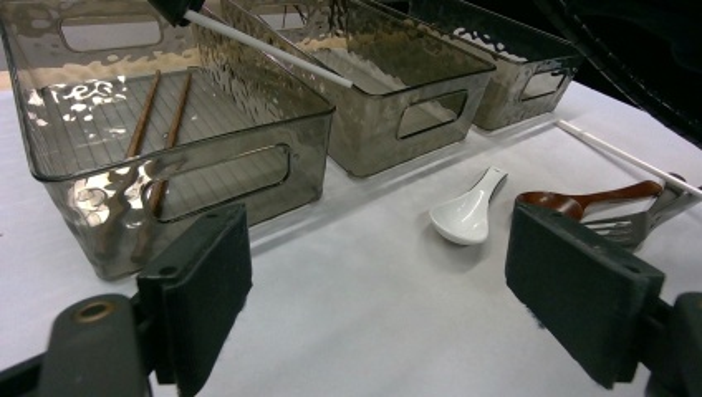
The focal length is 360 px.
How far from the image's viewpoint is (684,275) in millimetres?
264

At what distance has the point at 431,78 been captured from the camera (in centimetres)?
38.4

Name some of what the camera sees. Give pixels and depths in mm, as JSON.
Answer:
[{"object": "brown spoon", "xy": [580, 200], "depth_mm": 293}, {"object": "metal slotted spatula", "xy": [654, 217], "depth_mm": 303}, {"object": "white ceramic soup spoon", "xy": [469, 214], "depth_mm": 267}]

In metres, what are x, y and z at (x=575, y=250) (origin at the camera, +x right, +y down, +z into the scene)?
(0.047, 0.011, 0.074)

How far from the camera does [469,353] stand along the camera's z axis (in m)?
0.196

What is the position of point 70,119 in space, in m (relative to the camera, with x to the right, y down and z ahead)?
(-0.239, -0.068, 0.303)

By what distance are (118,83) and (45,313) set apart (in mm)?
261

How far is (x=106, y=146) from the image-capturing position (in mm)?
284

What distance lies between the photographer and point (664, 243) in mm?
289

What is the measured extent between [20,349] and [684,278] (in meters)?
0.411

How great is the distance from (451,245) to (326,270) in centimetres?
9.2

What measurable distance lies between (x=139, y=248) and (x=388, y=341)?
14.5 cm

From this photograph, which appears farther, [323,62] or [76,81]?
[323,62]

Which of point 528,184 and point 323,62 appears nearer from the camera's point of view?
point 528,184

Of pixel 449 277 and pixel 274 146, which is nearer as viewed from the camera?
pixel 274 146

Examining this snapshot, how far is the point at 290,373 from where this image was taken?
0.176 metres

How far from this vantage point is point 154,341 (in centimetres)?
6.3

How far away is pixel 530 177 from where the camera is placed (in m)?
0.335
